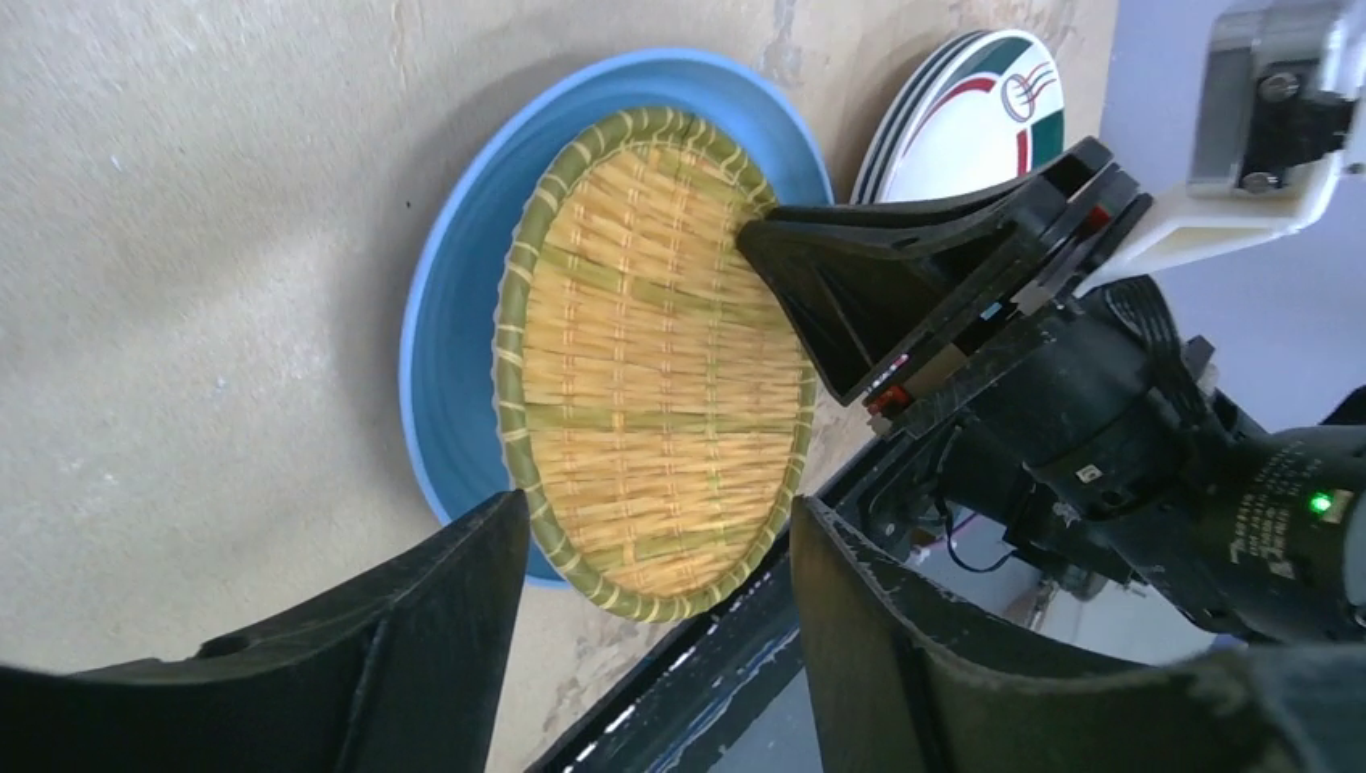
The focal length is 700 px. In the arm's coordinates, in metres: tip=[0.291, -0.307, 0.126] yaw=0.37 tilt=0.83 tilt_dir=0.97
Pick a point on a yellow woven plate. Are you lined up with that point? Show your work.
Yellow woven plate: pixel (651, 371)
Spot straight below the gripper: (501, 404)
Offset right in the picture ≈ 0.074 m
Offset up in the picture ≈ -0.017 m (measured parallel to the ground, though from here the point appears above the landing spot)
Picture right, in the arm's axes = (cos(yaw), sin(yaw)) = (cos(0.37), sin(0.37)) = (0.932, 0.362)
Picture up, in the arm's axes = (-sin(yaw), cos(yaw)) = (-0.362, 0.932)
Move = offset right × picture right + offset up × picture up = 0.074 × (0.932, 0.362) + (-0.017) × (-0.362, 0.932) = (0.075, 0.011) m
New position = tip + move = (0.291, -0.307) + (0.075, 0.011) = (0.366, -0.296) m
Length of the move = √(0.075² + 0.011²) = 0.076 m
Lined up (within 0.02 m)? 0.076 ≥ 0.02, so no
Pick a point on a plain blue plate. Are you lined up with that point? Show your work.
Plain blue plate: pixel (695, 81)
Spot straight below the gripper: (501, 404)
Offset right in the picture ≈ 0.090 m
Offset up in the picture ≈ 0.084 m
Picture right, in the arm's axes = (cos(yaw), sin(yaw)) = (cos(0.37), sin(0.37)) = (0.932, 0.362)
Picture up, in the arm's axes = (-sin(yaw), cos(yaw)) = (-0.362, 0.932)
Move = offset right × picture right + offset up × picture up = 0.090 × (0.932, 0.362) + 0.084 × (-0.362, 0.932) = (0.053, 0.111) m
New position = tip + move = (0.291, -0.307) + (0.053, 0.111) = (0.344, -0.196) m
Length of the move = √(0.053² + 0.111²) = 0.123 m
Lined up (within 0.02 m)? 0.123 ≥ 0.02, so no
